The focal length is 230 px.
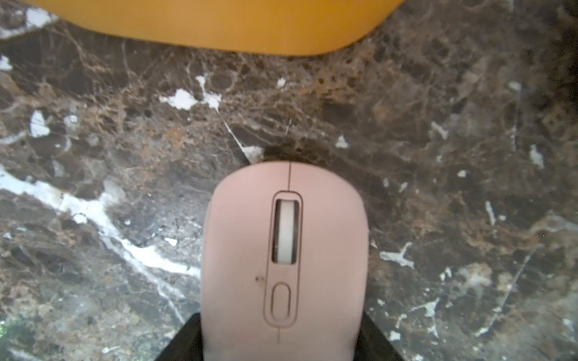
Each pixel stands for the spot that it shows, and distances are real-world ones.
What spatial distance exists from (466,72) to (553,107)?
1.48 inches

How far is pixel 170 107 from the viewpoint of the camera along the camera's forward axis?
95 millimetres

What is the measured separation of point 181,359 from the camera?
0.221 feet

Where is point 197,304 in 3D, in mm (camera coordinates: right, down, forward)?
(-44, 55, 106)

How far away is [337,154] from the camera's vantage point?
99 mm

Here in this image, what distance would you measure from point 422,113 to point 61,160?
0.504ft

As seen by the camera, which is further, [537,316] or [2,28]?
[537,316]

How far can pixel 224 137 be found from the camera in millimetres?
97

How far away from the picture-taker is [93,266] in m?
0.103

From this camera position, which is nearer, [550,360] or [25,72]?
[25,72]

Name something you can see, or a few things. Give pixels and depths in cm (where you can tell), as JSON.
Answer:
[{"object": "marble table", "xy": [89, 163], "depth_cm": 9.7}, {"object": "pink mouse", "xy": [283, 256], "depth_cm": 7.6}, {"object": "yellow box", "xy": [198, 14]}]

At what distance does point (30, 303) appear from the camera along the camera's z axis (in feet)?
0.342

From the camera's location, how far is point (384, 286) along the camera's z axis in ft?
0.351

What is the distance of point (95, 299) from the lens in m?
0.105

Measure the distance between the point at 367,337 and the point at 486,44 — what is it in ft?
0.365

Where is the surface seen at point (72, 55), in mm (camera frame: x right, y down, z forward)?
(-88, -47, 92)

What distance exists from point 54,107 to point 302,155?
105mm
